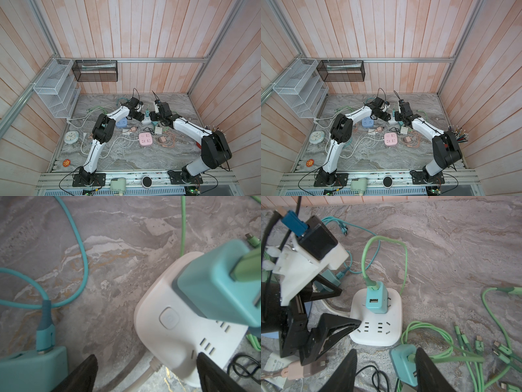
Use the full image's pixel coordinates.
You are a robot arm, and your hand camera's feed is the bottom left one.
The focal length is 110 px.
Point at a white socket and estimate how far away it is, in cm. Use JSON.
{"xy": [170, 332], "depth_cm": 9.4}
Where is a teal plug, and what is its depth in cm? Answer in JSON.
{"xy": [226, 291], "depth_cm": 5.1}
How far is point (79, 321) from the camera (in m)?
0.107
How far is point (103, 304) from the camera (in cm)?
11.2
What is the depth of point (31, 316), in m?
0.099
